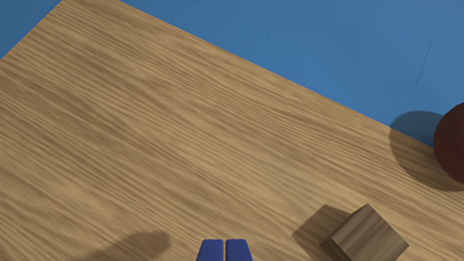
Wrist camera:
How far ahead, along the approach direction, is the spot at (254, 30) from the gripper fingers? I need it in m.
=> Approx. 0.150 meters.
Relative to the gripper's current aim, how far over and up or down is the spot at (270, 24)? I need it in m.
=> Adjust 0.038 meters to the right and 0.123 meters up.
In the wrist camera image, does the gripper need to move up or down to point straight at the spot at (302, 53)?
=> Up, in the camera frame.
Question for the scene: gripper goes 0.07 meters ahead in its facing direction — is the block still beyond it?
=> no
